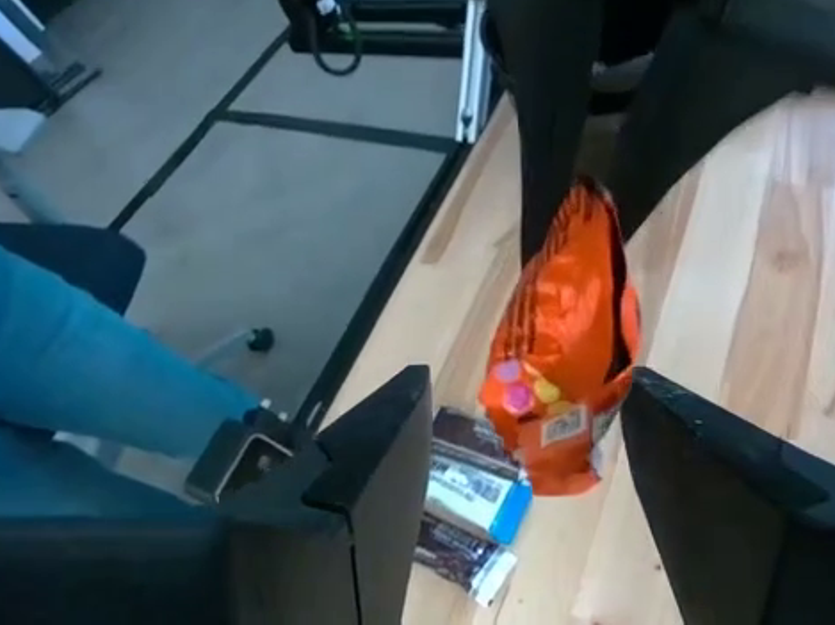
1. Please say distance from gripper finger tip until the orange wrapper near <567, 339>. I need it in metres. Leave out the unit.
0.014
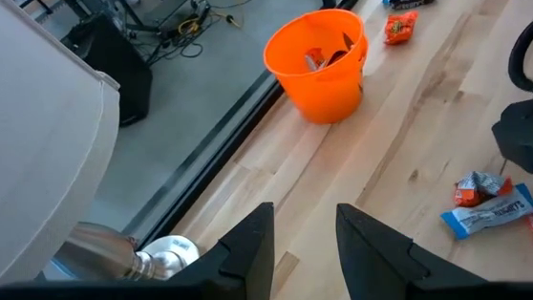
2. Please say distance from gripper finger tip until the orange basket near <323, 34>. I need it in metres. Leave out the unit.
0.449
